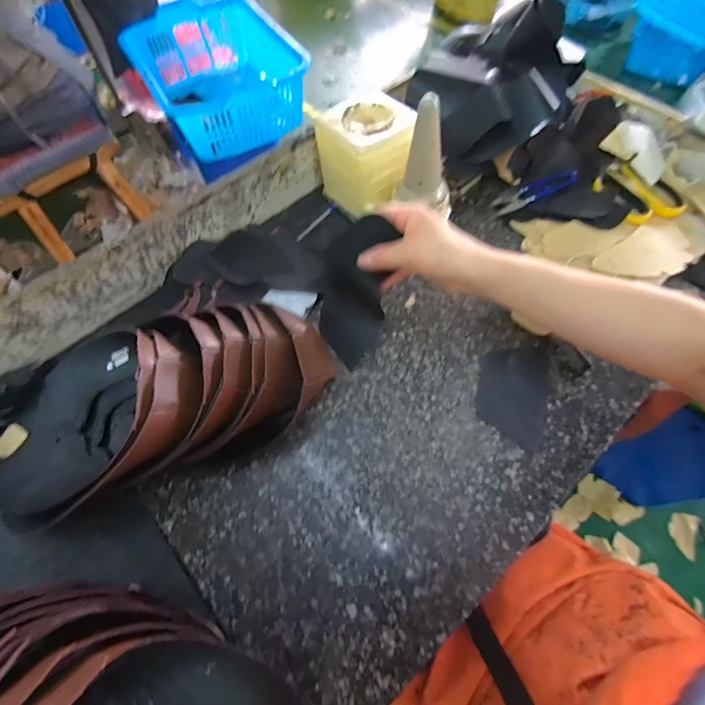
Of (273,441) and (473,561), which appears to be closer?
(473,561)

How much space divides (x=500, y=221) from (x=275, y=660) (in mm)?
572

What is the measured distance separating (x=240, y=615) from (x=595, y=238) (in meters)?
0.580

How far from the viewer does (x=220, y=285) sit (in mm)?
523

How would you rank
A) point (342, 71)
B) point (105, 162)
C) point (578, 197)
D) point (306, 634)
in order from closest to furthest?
point (306, 634), point (578, 197), point (105, 162), point (342, 71)

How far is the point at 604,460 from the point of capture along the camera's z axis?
3.708 feet

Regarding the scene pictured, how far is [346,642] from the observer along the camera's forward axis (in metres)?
0.353

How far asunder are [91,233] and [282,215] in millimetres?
1448

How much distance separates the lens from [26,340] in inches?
19.03

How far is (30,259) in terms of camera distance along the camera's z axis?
1635 mm

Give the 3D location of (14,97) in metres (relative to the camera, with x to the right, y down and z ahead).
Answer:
(-0.802, -0.604, 0.967)

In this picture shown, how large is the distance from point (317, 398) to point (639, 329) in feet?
1.026

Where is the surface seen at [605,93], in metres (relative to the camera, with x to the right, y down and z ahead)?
(0.368, -0.376, 0.592)

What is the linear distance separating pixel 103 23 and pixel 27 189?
57.8cm

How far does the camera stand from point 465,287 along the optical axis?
1.249 feet

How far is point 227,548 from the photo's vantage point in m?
0.391

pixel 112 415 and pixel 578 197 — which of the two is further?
pixel 578 197

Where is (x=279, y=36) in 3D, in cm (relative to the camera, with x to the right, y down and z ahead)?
(-20.9, -90.0, 116.0)

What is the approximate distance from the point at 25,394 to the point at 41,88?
3.139 ft

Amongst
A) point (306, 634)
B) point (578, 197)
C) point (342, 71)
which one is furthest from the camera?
point (342, 71)

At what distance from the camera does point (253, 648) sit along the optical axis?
1.160 ft

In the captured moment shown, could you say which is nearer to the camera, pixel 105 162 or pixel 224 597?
pixel 224 597

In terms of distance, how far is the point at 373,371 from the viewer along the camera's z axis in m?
0.472
